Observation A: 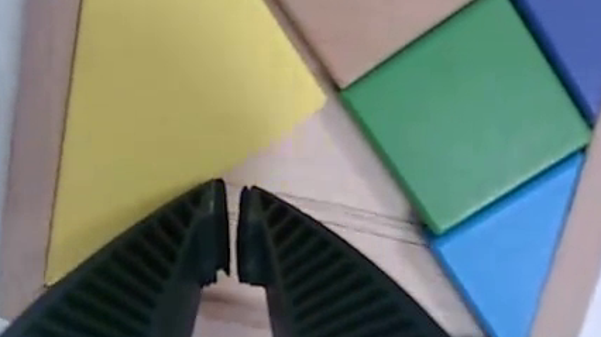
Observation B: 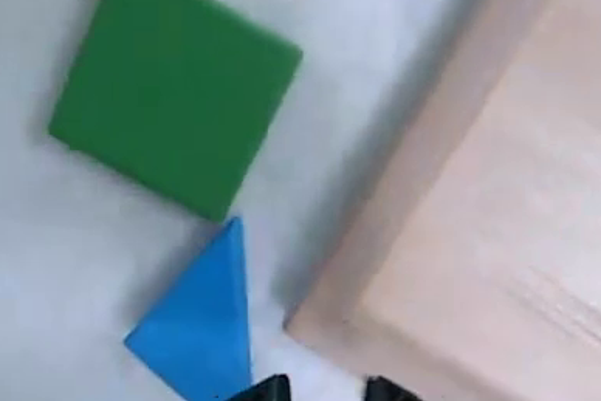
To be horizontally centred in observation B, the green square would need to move right.
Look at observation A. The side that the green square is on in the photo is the right.
